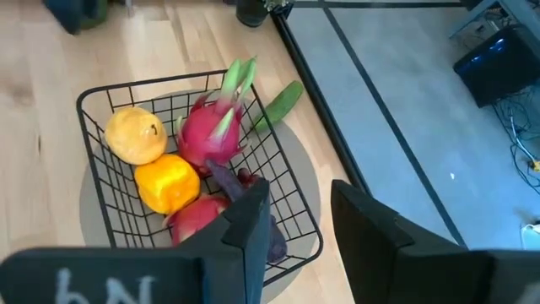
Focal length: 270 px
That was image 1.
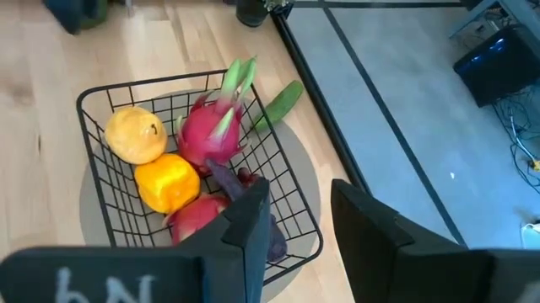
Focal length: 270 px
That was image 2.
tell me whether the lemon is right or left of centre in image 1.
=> left
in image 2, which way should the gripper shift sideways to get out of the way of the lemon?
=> right
